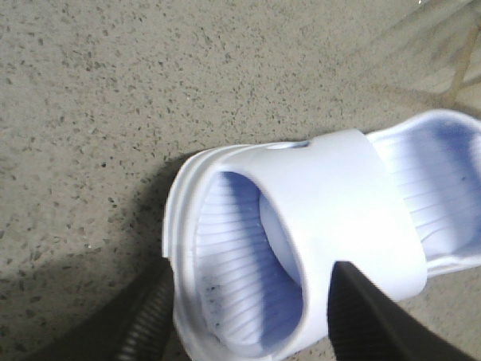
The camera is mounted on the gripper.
**gripper pushed 10 cm where it points... still short of the slipper at (227, 219)?**
no

**What's the sideways correction so the jaws line up with the slipper at (227, 219)? Tell me briefly.**
Close to 1.1 cm to the left.

